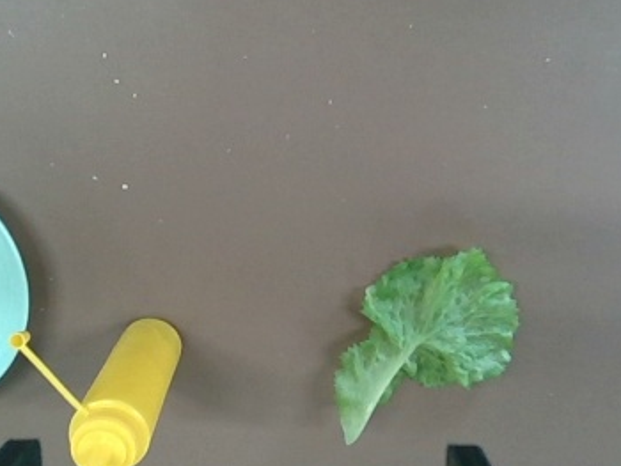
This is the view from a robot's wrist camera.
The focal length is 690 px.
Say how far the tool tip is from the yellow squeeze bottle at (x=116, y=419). 25.0 centimeters
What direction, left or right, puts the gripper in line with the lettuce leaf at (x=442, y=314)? Right
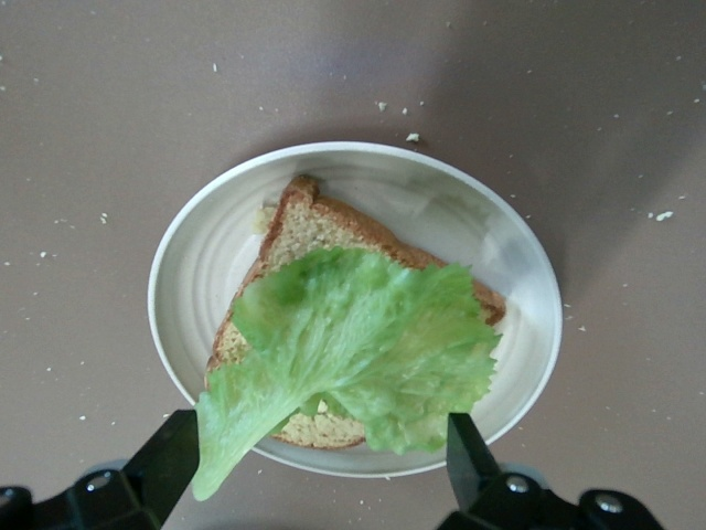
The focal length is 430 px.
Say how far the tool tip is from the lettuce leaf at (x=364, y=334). 3.8 centimeters
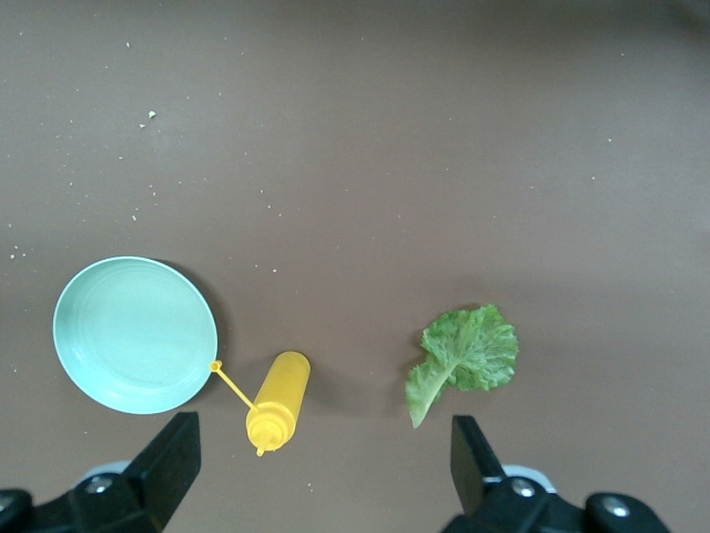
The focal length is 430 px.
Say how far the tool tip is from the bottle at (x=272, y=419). 25.3 centimeters
